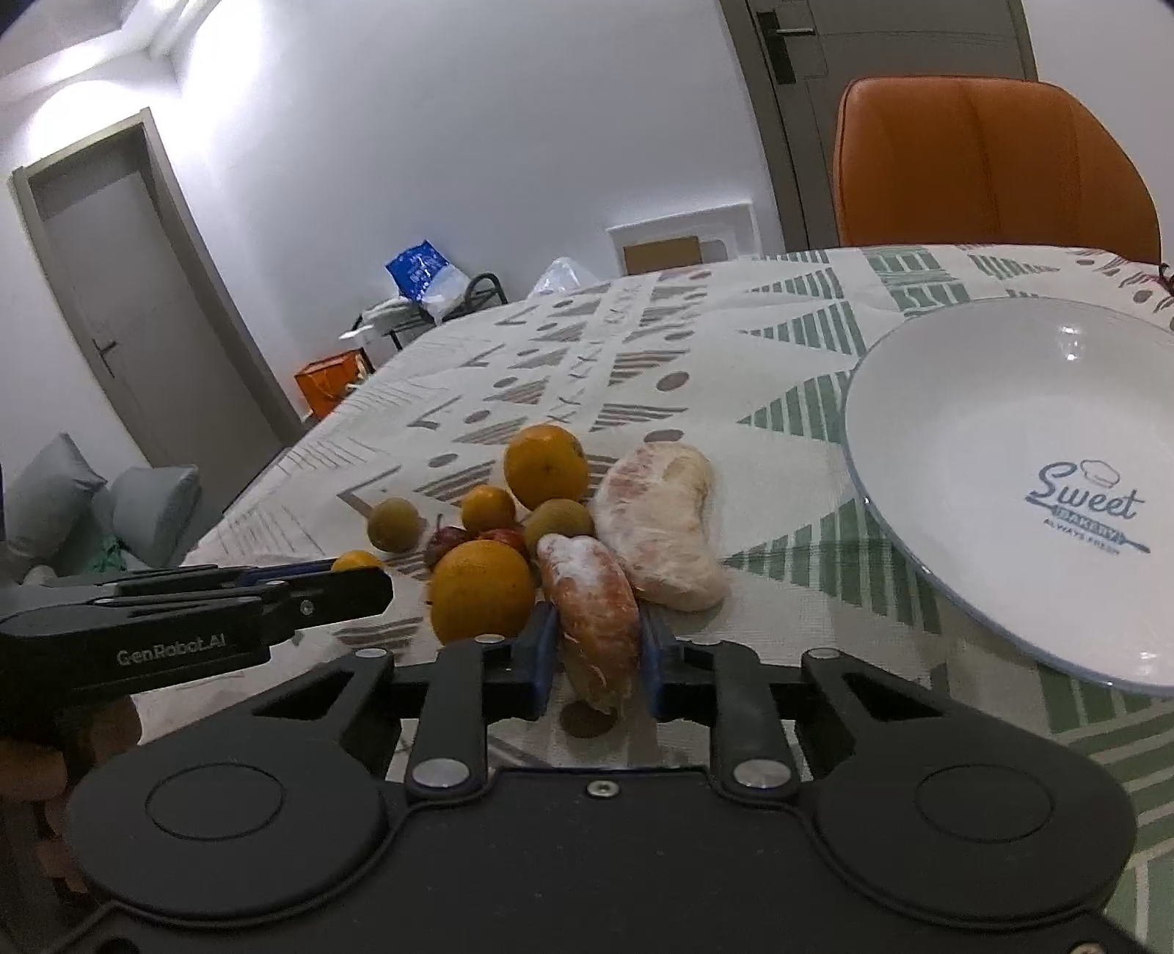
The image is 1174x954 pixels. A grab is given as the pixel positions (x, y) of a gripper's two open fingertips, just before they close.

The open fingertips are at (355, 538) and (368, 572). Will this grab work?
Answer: No

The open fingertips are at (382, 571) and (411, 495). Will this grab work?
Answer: Yes

